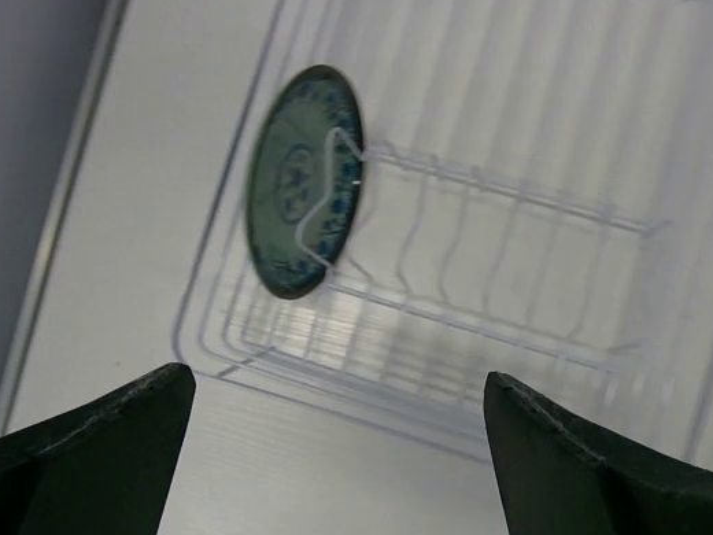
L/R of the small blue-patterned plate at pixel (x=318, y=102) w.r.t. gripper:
left
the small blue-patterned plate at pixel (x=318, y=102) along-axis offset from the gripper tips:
0.238 m
